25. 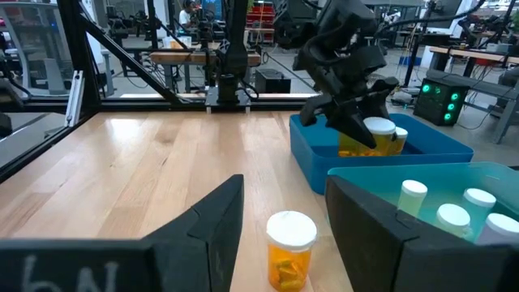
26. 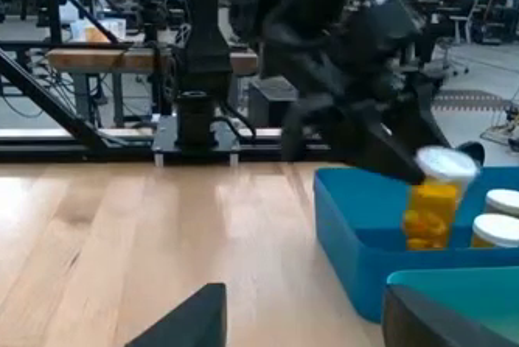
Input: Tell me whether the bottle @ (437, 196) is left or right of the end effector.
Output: Right, judging by the image.
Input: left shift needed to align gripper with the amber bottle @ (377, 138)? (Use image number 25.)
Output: Nope
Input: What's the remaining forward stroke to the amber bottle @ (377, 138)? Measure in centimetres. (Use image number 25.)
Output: That'd be 26.9 centimeters.
